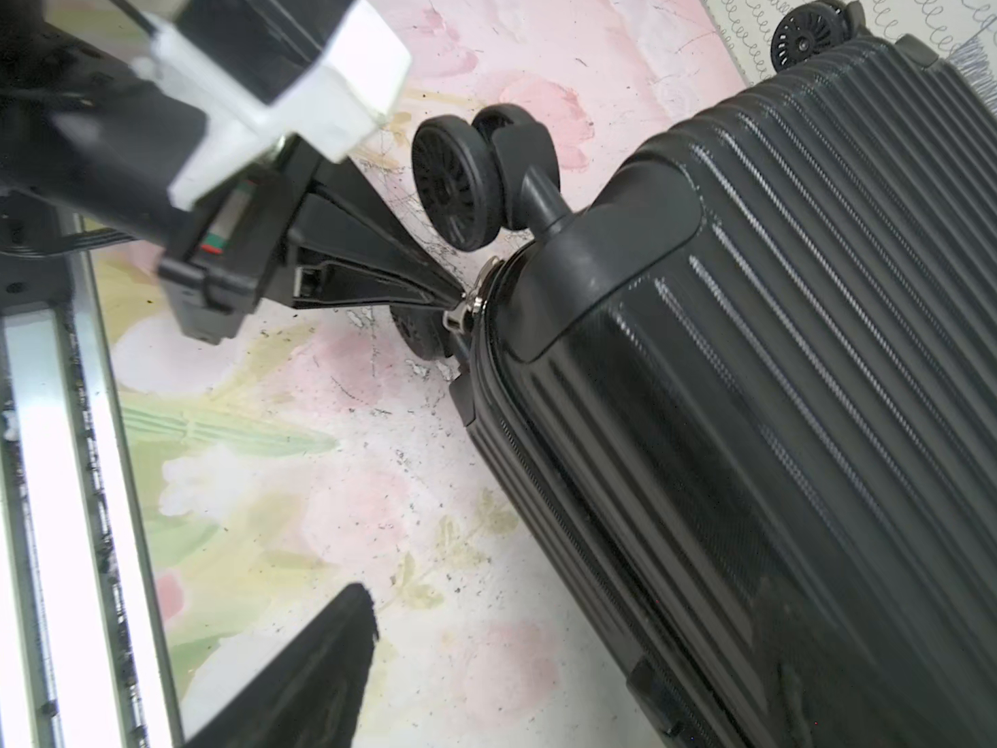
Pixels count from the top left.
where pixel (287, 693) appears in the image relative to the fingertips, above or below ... Below
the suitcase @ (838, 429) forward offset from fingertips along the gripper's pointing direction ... 2.8 inches
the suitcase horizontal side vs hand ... Right
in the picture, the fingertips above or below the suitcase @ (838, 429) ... Below
